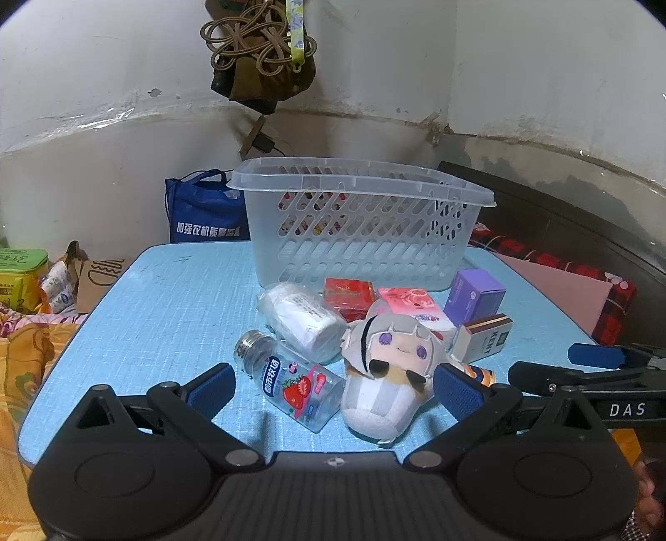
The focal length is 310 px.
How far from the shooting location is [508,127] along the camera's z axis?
0.941 m

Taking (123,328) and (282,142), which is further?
(282,142)

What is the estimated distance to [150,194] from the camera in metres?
0.805

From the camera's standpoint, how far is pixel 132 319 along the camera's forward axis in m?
0.266

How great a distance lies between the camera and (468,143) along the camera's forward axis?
1.133 metres

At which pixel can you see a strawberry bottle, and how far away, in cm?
(291, 383), 18.2 cm

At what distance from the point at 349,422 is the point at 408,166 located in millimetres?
391

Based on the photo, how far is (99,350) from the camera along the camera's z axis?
0.219 metres

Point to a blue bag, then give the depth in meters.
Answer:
(204, 212), 0.795 meters

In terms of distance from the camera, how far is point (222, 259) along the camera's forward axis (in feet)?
1.290

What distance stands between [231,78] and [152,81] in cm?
29.8

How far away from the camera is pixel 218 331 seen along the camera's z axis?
0.265 metres

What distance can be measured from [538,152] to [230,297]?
3.760ft

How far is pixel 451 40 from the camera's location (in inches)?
38.61

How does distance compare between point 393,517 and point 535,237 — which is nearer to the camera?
point 393,517

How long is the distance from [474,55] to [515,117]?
372 mm

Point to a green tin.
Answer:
[21,267]

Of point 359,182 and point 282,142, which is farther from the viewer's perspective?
point 282,142

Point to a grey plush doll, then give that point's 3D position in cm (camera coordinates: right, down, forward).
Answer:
[387, 371], at (3.1, 4.3, 16.9)

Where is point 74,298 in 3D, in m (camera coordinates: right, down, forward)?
(-0.803, 0.011, 0.721)

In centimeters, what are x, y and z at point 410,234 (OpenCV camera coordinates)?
(7.9, -6.0, 30.3)

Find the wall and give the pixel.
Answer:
[166,48]

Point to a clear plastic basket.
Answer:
(362, 225)
